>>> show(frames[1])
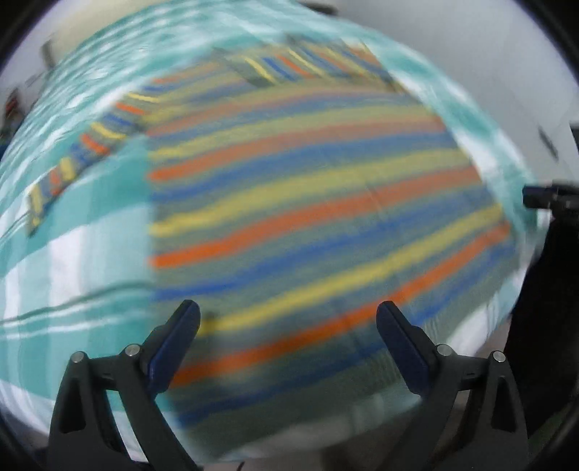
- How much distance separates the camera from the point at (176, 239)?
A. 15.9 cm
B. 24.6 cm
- A. 15.9 cm
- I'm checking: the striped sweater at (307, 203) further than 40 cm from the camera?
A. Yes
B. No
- B. No
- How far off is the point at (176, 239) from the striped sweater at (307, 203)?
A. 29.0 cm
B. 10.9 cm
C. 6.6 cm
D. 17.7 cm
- B. 10.9 cm
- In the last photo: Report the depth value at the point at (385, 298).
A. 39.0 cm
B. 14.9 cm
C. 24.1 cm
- B. 14.9 cm
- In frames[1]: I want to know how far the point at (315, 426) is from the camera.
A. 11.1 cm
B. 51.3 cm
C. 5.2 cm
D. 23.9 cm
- A. 11.1 cm
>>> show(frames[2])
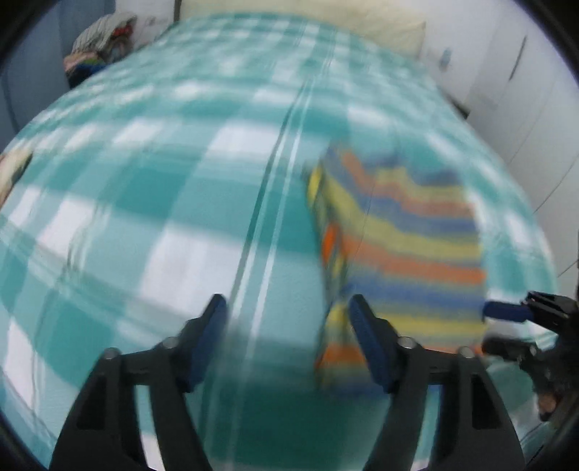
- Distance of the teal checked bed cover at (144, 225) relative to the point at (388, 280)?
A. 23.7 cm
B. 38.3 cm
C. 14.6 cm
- A. 23.7 cm
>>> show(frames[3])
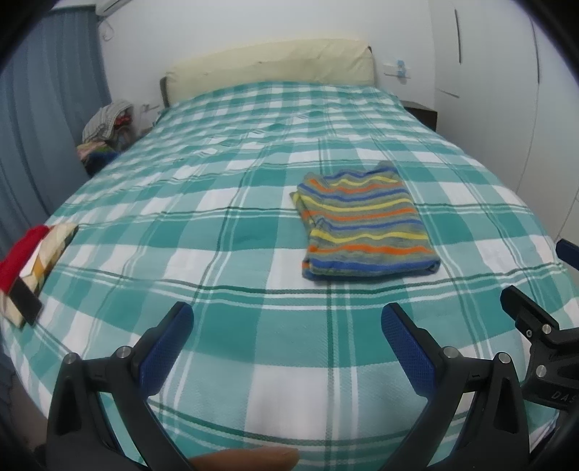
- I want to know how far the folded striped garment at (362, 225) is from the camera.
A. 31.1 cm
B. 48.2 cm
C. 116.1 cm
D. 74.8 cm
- A. 31.1 cm
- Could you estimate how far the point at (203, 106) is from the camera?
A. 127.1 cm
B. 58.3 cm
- A. 127.1 cm
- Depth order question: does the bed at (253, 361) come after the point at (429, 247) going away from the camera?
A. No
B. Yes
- A. No
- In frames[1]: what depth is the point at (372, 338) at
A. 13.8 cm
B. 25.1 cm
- A. 13.8 cm
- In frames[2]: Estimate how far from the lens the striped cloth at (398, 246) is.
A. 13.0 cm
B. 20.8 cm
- B. 20.8 cm
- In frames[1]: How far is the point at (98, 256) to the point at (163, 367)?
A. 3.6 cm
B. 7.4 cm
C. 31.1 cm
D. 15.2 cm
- D. 15.2 cm
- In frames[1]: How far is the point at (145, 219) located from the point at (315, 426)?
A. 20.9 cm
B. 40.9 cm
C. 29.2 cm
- A. 20.9 cm
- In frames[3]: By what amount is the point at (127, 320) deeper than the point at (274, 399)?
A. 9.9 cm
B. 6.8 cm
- B. 6.8 cm
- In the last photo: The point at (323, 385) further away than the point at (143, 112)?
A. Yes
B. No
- B. No
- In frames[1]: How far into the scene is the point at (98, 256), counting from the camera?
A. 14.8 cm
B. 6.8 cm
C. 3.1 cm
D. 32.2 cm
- A. 14.8 cm
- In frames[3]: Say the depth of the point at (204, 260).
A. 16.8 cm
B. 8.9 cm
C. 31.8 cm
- C. 31.8 cm
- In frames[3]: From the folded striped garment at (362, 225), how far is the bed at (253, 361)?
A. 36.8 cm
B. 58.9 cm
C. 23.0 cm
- C. 23.0 cm
